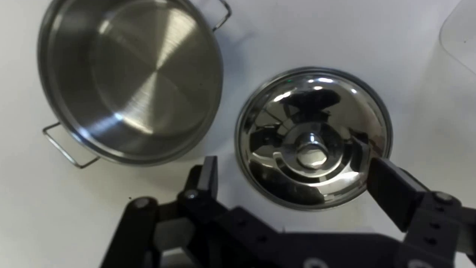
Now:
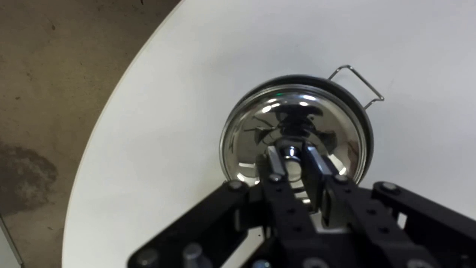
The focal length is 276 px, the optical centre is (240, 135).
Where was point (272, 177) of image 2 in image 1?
on the gripper
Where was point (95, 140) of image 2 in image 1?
out of view
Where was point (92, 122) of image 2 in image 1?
hidden
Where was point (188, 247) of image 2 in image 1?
on the gripper
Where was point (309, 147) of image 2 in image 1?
moved
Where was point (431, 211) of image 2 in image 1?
on the gripper
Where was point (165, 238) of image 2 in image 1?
on the gripper
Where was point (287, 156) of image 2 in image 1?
moved
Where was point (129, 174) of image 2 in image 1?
out of view
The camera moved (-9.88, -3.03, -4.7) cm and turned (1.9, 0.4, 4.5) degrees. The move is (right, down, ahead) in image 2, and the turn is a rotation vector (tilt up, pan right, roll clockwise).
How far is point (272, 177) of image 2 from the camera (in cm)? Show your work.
In image 1: it moves with the camera, so can't triangulate
Depth by eye ≈ 13.1 cm
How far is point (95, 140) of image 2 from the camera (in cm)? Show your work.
In image 1: out of view, so can't triangulate
Depth by eye ≈ 24.9 cm
